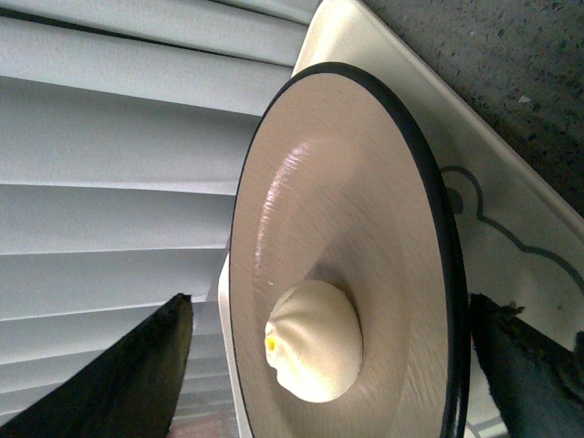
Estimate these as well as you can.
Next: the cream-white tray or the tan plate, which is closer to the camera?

cream-white tray

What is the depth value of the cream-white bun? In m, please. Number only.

0.161

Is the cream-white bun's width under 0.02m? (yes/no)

No

